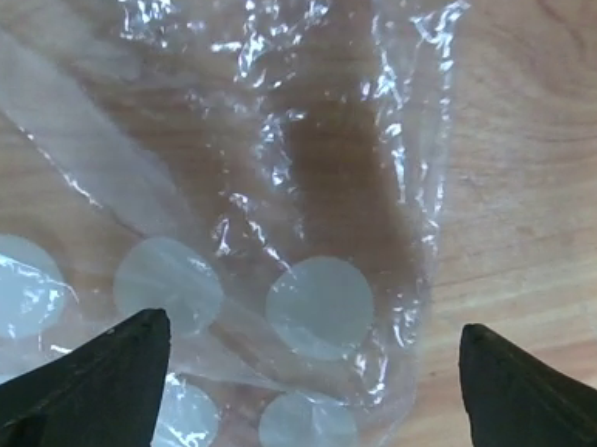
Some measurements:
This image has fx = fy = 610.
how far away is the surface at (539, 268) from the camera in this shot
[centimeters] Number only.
16.5

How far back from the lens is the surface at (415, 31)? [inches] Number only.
5.7

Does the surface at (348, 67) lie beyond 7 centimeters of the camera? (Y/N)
Y

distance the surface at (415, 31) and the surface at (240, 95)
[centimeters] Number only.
4.5

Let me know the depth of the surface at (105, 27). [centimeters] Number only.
14.3

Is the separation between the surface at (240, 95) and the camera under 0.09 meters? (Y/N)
N

